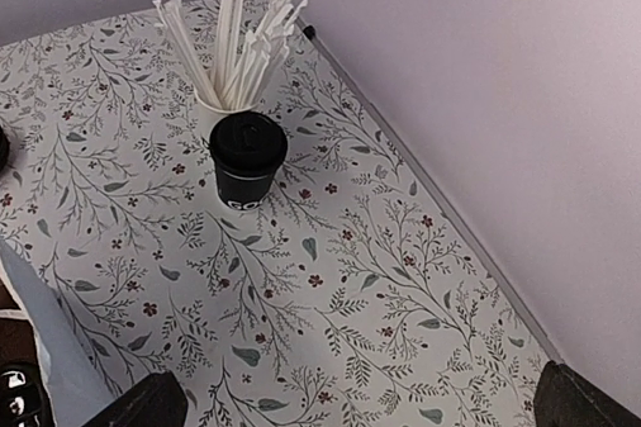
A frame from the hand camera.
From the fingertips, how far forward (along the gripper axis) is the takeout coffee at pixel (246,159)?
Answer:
353 mm.
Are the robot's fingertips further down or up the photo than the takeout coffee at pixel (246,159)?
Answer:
Down.
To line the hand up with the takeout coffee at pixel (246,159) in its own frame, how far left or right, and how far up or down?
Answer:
111 mm left, 85 mm down.
